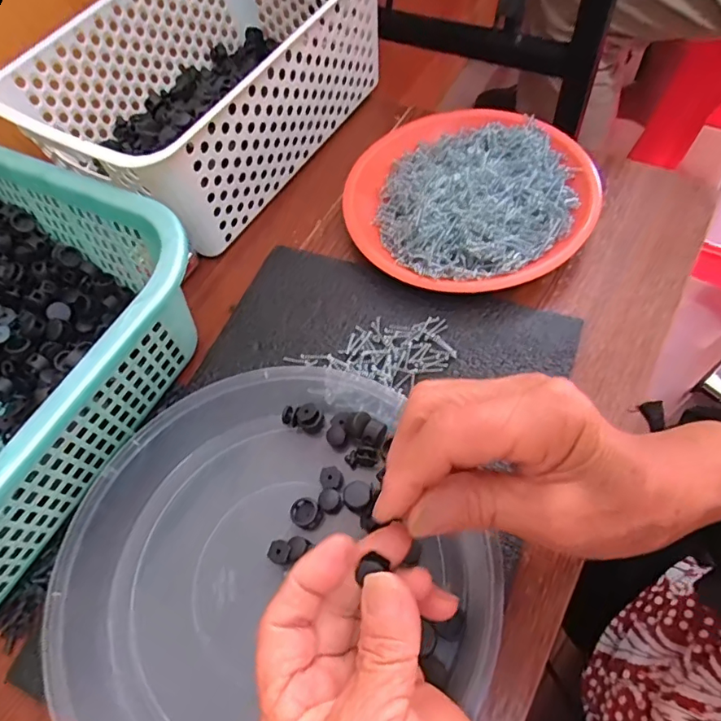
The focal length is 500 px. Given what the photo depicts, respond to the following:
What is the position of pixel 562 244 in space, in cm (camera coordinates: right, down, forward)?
(14.8, -8.4, 36.4)

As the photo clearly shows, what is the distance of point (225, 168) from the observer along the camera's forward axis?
385 mm

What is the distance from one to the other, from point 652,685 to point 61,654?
1.067 ft

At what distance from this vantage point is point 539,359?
1.094 ft

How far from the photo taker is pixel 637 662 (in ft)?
0.965

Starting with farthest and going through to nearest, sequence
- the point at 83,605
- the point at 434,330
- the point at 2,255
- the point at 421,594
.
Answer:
the point at 2,255 → the point at 434,330 → the point at 83,605 → the point at 421,594

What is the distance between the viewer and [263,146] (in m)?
0.406

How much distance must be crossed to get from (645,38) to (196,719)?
2.750 ft

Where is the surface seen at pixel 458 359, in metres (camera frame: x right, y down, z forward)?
(0.068, 0.000, 0.344)

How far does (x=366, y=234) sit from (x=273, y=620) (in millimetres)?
287

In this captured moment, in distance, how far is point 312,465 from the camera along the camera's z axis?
0.322 meters

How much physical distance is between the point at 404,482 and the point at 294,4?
1.722 ft

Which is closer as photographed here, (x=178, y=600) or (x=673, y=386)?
(x=178, y=600)

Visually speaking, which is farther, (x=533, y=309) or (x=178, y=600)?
(x=533, y=309)

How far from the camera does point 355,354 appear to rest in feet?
1.165

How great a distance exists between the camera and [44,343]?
376 mm

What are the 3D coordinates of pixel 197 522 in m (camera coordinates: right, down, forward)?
(-0.100, 0.100, 0.306)

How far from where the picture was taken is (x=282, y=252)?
405 mm

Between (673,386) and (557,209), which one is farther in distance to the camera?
(673,386)

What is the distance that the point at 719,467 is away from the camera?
0.648ft

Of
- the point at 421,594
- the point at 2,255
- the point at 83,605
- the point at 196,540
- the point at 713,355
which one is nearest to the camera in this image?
the point at 421,594

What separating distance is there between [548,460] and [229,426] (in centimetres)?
21.5

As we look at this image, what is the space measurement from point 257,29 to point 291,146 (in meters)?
0.205
